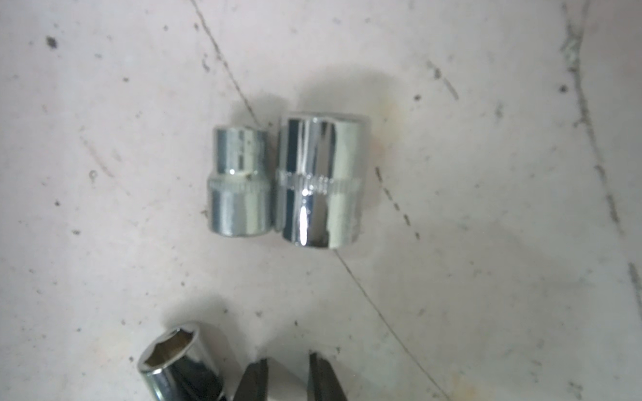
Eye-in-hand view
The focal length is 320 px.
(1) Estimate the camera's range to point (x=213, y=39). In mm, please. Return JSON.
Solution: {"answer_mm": 75}
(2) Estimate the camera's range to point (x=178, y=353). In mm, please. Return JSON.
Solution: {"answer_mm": 84}
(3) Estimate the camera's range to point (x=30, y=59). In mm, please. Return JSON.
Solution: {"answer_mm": 72}
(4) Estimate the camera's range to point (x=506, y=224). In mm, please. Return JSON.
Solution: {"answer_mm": 91}
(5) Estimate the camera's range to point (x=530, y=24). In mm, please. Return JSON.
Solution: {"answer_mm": 79}
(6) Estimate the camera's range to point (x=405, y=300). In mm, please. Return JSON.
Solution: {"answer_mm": 95}
